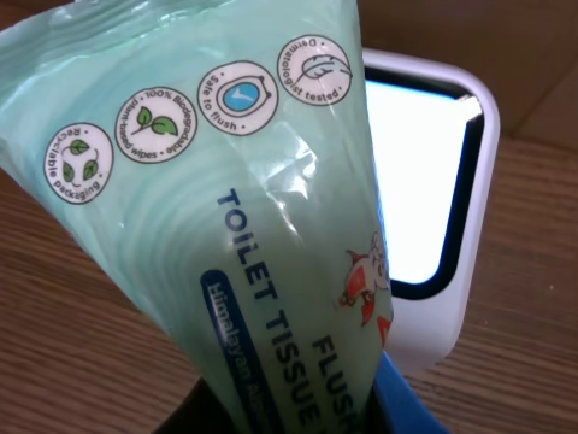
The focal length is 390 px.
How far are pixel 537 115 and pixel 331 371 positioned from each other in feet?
0.783

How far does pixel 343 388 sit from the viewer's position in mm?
65

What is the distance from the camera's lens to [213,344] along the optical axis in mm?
65

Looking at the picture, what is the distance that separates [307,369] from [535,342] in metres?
0.187

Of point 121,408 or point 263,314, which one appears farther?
point 121,408

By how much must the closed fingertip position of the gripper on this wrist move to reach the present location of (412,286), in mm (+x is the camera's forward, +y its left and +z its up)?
(49, -43, 9)

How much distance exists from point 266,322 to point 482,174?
0.115 m

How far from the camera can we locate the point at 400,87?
149 mm

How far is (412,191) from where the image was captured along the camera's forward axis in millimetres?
147

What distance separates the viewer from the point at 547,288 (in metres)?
0.207

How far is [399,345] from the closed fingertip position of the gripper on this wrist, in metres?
0.070

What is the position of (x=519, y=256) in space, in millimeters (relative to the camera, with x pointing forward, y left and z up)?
(215, -130, -22)

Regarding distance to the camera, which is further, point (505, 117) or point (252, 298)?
point (505, 117)

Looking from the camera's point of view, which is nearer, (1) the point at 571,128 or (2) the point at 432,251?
(2) the point at 432,251

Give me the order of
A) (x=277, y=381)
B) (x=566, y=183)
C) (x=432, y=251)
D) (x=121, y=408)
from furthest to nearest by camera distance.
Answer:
(x=566, y=183), (x=121, y=408), (x=432, y=251), (x=277, y=381)

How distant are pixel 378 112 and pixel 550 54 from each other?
122 mm

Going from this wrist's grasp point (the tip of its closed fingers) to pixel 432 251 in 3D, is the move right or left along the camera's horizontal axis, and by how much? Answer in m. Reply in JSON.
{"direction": "right", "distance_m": 0.051}

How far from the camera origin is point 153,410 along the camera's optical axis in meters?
0.189

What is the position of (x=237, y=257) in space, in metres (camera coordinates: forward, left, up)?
(0.065, 0.008, -0.007)

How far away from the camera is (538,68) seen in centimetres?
20.6

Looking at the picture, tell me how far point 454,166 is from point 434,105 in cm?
2.5

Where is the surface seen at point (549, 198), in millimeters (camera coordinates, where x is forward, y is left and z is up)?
(228, -156, 11)

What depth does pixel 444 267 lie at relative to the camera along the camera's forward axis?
0.468ft

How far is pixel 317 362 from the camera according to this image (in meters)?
0.064

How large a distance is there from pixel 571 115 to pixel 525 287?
0.108 meters

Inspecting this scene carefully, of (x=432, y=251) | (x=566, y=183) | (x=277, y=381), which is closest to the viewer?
(x=277, y=381)

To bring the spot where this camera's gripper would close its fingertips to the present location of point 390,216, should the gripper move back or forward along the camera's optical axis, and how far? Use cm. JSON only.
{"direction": "forward", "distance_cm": 5.2}
